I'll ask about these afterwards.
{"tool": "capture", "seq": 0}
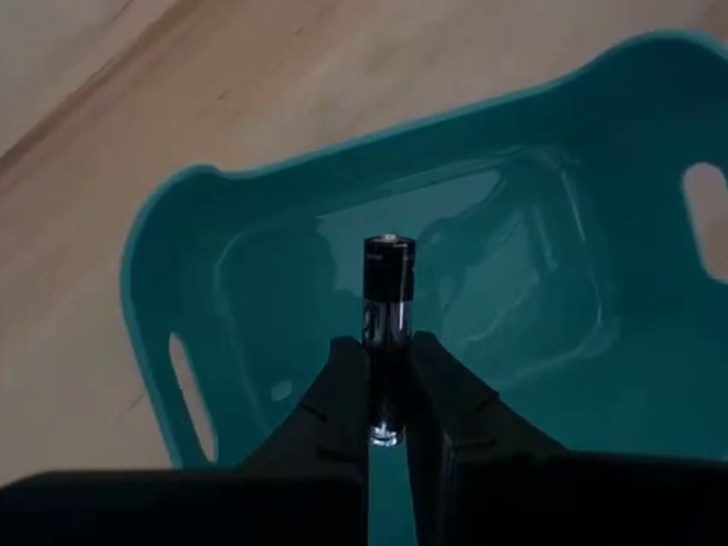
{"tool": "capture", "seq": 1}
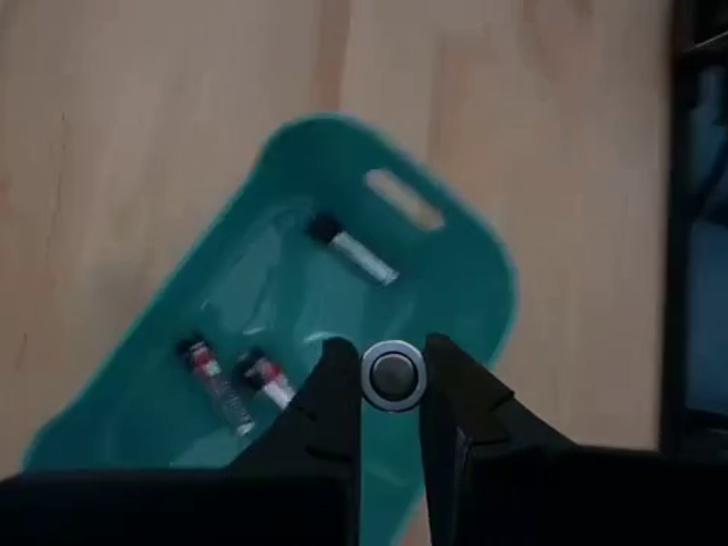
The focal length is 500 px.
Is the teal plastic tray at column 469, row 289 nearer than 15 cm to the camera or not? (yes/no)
No.
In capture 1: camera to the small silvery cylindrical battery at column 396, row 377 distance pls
The depth is 8.9 cm.
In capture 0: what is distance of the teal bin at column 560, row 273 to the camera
Around 17.9 cm.
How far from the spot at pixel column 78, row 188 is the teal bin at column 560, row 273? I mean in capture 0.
Estimated: 16.5 cm.
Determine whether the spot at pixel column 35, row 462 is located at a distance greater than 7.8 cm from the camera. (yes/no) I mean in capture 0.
Yes.
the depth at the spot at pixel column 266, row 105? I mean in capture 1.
21.3 cm.
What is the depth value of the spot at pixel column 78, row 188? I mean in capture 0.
It's about 15.2 cm away.
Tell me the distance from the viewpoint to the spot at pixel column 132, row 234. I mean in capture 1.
Roughly 18.7 cm.
